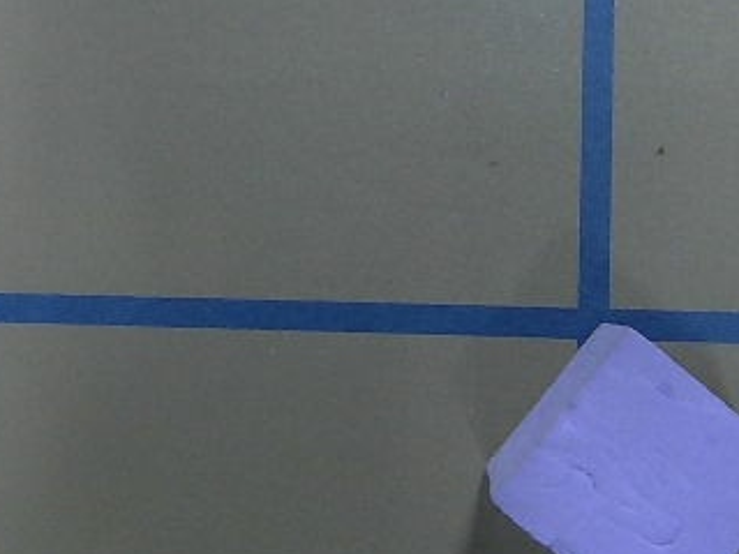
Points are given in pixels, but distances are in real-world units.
The vector from the point at (449, 497) to the point at (585, 174) has a length of eleven centimetres.
Measured from the camera, the point at (91, 148) is thirty-six centimetres away.
The estimated depth of the point at (449, 497) from the camera is thirty-five centimetres.
From the viewpoint of this photo, the point at (585, 174) is thirty-five centimetres away.
The estimated depth of the point at (488, 273) from the camera is thirty-five centimetres.
